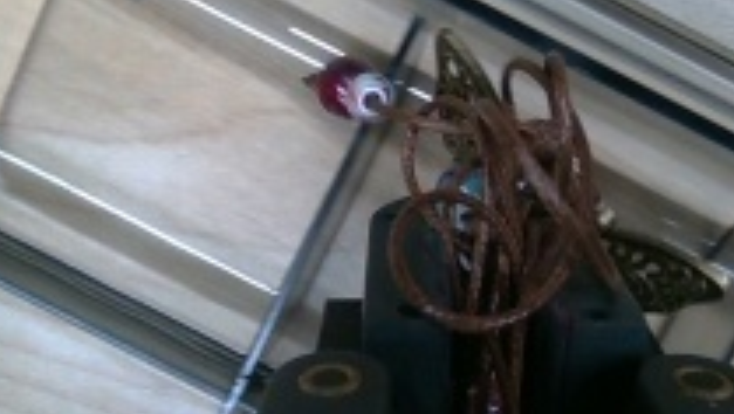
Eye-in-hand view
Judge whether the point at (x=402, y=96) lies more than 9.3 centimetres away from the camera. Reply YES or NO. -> YES.
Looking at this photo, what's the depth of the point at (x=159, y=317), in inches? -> 5.3 inches.
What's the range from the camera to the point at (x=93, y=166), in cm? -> 13.3 centimetres.
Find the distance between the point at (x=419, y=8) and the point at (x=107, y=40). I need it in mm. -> 52 millimetres.
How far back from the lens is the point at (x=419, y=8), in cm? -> 12.4 centimetres.
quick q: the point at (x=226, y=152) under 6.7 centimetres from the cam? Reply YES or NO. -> NO.
